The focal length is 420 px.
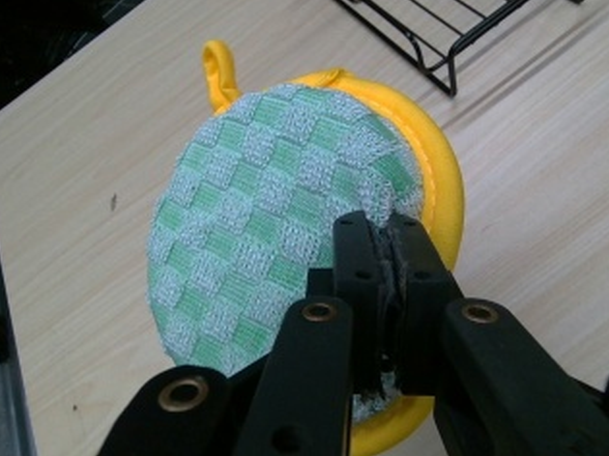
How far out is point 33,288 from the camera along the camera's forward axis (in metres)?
0.346

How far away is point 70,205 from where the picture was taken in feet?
1.213

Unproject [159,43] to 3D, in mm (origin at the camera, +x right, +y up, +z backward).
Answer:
(-140, 180, -418)

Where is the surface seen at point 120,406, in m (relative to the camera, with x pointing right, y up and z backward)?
(-0.115, -0.113, -0.275)

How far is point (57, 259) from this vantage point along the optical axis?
0.349 m

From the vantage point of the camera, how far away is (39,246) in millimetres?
363

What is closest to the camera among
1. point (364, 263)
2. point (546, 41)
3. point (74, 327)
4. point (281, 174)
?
point (364, 263)

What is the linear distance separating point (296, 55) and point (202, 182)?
0.763 ft

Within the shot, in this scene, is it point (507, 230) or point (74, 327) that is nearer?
point (507, 230)

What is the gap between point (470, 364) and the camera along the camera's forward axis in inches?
2.36

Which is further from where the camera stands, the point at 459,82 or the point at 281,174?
the point at 459,82

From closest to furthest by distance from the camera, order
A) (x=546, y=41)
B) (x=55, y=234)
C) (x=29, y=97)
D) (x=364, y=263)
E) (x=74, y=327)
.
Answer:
1. (x=364, y=263)
2. (x=546, y=41)
3. (x=74, y=327)
4. (x=55, y=234)
5. (x=29, y=97)

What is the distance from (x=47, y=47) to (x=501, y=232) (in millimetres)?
2089

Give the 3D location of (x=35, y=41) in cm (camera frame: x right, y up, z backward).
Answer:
(-107.3, 75.0, -176.4)

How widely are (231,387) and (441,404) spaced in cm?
4.0

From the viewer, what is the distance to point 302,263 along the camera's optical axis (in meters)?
0.118

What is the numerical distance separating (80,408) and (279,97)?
25.7 cm

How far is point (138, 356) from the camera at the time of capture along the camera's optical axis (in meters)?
0.285

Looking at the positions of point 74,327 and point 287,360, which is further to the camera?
point 74,327

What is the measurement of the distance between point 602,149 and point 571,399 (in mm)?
228

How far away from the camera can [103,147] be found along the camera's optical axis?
38.4 centimetres

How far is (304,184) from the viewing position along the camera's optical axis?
0.124 metres

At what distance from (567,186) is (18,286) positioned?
1.324ft
